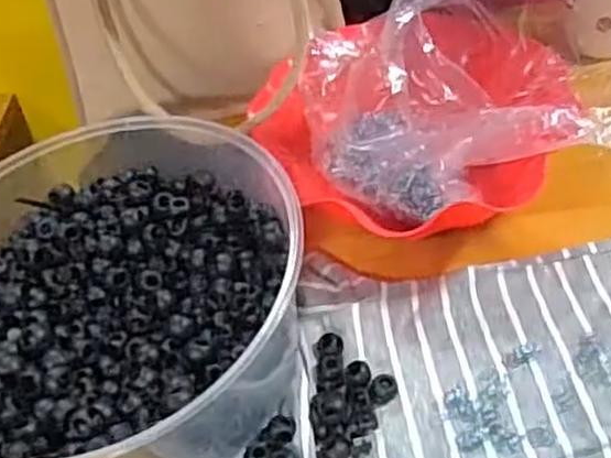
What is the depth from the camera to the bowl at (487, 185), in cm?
59.1
